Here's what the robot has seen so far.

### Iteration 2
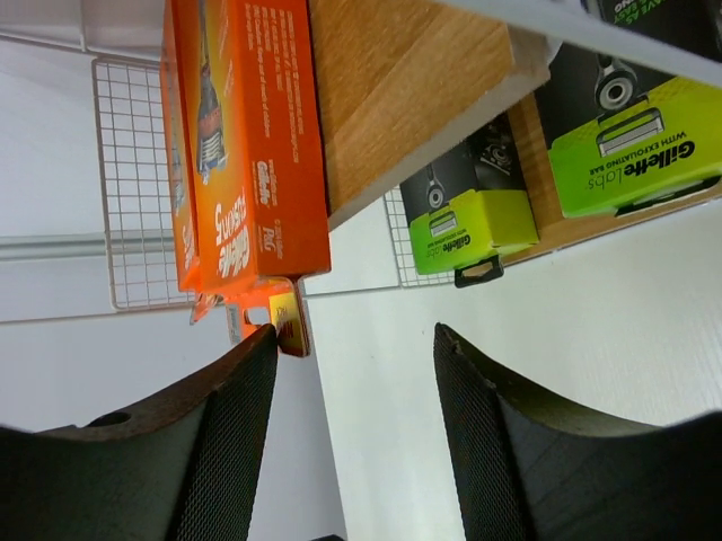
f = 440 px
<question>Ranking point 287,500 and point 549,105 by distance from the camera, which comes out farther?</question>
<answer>point 287,500</answer>
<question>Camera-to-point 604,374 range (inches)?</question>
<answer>12.9</answer>
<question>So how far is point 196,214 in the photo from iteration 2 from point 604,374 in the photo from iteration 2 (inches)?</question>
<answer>12.0</answer>

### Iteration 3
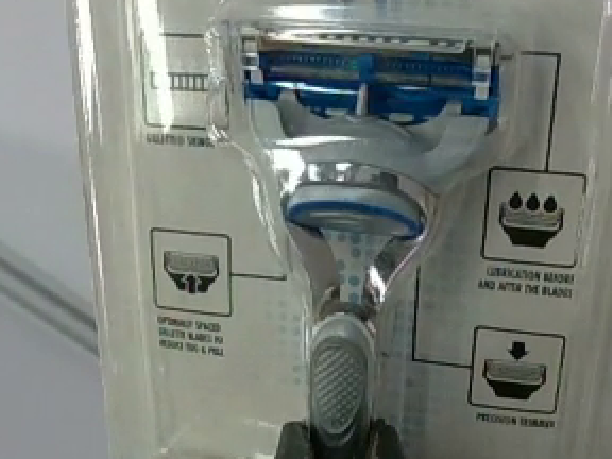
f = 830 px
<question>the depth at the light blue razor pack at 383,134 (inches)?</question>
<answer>4.9</answer>
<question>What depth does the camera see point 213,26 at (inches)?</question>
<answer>5.1</answer>

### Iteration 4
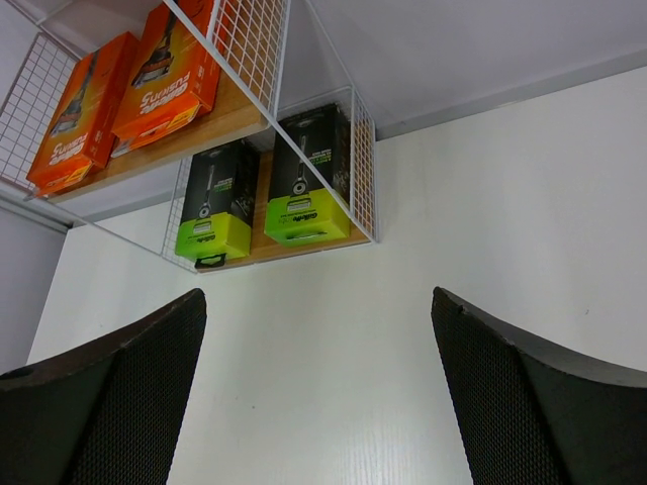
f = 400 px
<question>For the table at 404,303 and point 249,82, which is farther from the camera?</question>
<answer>table at 404,303</answer>
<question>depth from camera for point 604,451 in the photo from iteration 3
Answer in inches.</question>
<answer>5.2</answer>
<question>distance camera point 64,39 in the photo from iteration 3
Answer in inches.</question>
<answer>18.0</answer>

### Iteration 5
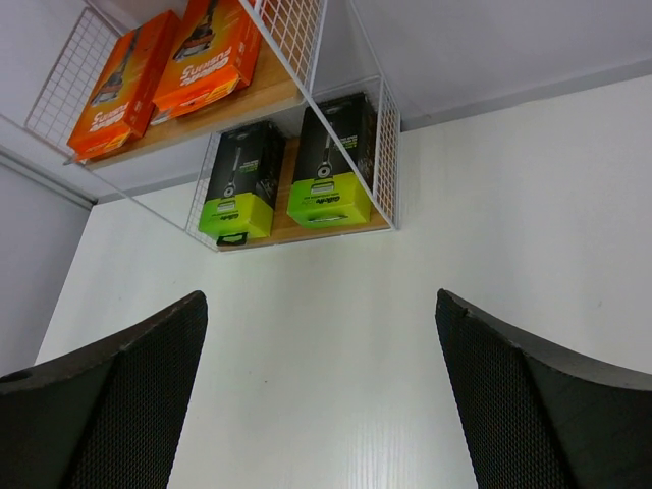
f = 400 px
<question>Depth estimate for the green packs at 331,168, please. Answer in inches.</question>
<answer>20.6</answer>
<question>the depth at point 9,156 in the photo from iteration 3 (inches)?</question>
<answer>22.0</answer>
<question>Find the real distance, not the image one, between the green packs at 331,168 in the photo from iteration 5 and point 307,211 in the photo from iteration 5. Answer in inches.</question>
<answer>2.6</answer>
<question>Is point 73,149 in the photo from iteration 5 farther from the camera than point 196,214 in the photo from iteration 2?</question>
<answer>Yes</answer>
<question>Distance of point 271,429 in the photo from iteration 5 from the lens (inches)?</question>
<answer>19.1</answer>
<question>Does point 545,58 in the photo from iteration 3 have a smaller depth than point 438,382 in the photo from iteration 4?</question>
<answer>Yes</answer>
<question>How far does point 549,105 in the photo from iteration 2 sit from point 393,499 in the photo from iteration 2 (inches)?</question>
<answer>21.1</answer>
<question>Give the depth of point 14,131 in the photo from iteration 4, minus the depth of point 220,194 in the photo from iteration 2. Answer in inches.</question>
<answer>16.9</answer>
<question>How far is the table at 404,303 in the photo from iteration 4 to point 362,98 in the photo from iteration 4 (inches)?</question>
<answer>11.2</answer>
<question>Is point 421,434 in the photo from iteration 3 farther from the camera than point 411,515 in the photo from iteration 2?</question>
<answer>No</answer>
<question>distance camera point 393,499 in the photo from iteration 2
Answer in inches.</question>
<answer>23.7</answer>
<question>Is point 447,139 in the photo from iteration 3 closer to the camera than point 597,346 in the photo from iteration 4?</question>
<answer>Yes</answer>
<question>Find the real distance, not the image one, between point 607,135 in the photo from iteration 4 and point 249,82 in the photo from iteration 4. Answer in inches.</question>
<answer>15.4</answer>
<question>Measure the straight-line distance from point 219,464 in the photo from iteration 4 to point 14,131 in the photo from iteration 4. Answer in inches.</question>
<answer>22.5</answer>
